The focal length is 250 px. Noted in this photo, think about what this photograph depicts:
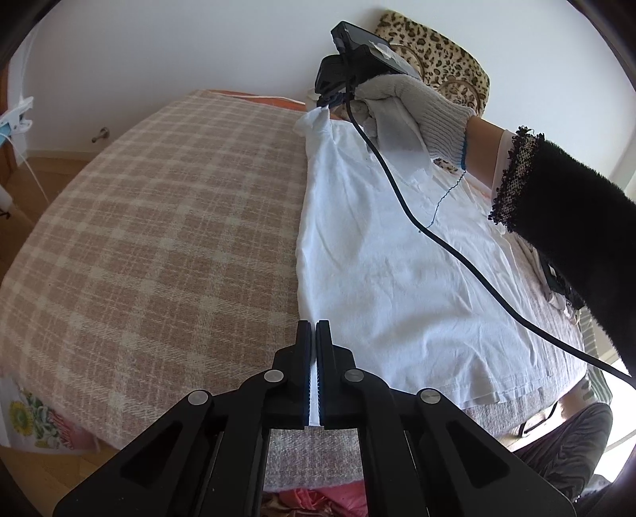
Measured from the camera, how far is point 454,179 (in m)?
0.494

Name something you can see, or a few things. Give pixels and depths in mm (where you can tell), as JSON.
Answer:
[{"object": "white T-shirt", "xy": [398, 255], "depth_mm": 236}, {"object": "fuzzy black sleeve", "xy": [569, 239]}, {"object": "knitted white glove", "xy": [413, 107], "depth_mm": 187}, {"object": "black cable", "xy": [417, 223]}, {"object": "plaid blanket", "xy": [159, 239], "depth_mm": 166}]

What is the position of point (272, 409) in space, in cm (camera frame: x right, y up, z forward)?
(-1.3, -4.5, 6.5)

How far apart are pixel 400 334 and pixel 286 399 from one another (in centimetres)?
13.2

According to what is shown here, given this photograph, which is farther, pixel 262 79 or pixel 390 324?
pixel 262 79

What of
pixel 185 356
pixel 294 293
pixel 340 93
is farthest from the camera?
pixel 340 93

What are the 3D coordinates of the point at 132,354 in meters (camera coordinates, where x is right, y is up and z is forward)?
(-0.111, -0.056, 0.112)

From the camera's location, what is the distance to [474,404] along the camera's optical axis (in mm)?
154

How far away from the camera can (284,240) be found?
0.204 meters

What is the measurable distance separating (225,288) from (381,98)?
0.767 feet

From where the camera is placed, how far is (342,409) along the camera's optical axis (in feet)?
0.219

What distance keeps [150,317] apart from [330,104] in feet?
1.215

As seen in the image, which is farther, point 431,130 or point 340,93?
point 340,93

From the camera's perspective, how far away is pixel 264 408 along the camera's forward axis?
0.210 ft

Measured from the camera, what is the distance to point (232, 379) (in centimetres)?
12.6

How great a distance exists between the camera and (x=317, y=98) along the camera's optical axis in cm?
31.5

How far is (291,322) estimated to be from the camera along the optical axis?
0.161 m

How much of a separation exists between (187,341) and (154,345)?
0.022 metres
